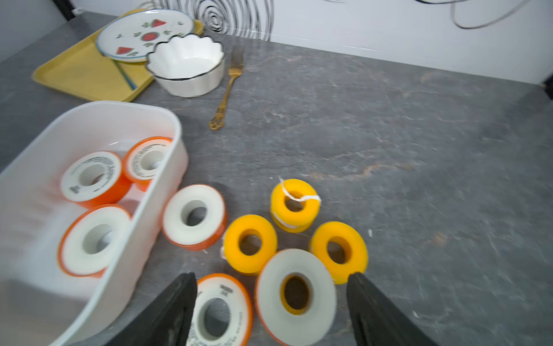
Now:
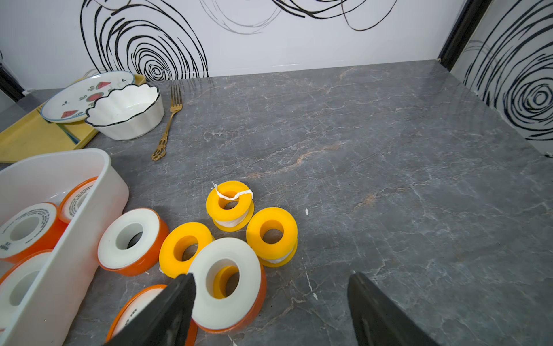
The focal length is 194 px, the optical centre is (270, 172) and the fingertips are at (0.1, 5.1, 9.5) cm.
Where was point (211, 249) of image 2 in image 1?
[285, 257]
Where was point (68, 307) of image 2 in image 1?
[136, 268]
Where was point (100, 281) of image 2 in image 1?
[160, 247]
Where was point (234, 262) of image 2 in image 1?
[308, 279]
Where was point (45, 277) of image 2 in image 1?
[126, 245]
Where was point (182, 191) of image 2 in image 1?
[240, 173]
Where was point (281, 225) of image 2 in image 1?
[349, 245]
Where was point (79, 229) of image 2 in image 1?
[153, 199]
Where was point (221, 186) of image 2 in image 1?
[287, 182]
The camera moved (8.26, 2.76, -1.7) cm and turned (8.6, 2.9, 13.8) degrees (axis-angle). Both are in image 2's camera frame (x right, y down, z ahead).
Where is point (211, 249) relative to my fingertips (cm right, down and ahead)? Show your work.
In image 1: (285, 257)
Lens distortion: small
Without the rotation = (285, 257) rotated by (-8.6, -2.9, -13.8) degrees = (301, 288)
Parallax in x = 301 − 211 = 90 px
Pixels from centre = 301 − 270 = 31 px
Depth = (focal length × move right − pixels from centre × move ahead) ÷ parallax = (194 × 8.26 − 31 × (-1.7)) ÷ 90 = (1602.44 − (-52.7)) ÷ 90 = 1655.14 ÷ 90 = 18.4 cm
Right of the camera ≈ -5.6 cm
Down from the camera ≈ 6.8 cm
From the fingertips = (right, down, depth) − fingertips = (-5.6, 6.8, 18.4) − (0.1, 5.1, 9.5) = (-5.7, 1.7, 8.9) cm
Between the fingers? no
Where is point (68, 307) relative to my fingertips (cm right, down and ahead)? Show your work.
In image 1: (136, 268)
Lens distortion: small
Without the rotation = (136, 268) rotated by (-8.6, -2.9, -13.8) degrees = (140, 348)
Parallax in x = 140 − 68 = 72 px
Pixels from centre = 140 − 270 = -130 px
Depth = (focal length × move right − pixels from centre × move ahead) ÷ parallax = (194 × 8.26 − (-130) × (-1.7)) ÷ 72 = (1602.44 − 221) ÷ 72 = 1381.44 ÷ 72 = 19.2 cm
Right of the camera ≈ -20.1 cm
Down from the camera ≈ 12.6 cm
From the fingertips = (right, down, depth) − fingertips = (-20.1, 12.6, 19.2) − (0.1, 5.1, 9.5) = (-20.2, 7.5, 9.7) cm
Between the fingers? no
